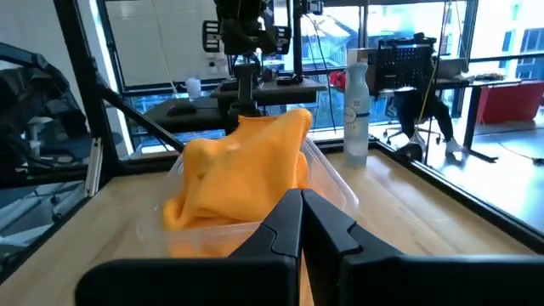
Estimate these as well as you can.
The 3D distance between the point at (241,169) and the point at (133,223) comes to 0.4 metres.
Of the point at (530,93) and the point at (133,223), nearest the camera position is the point at (133,223).
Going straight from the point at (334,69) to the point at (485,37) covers 2.1 metres.
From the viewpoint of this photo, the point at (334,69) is 3.5 metres away.
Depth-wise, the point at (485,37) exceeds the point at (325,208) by 3.6 metres.
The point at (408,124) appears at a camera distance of 2.9 metres.
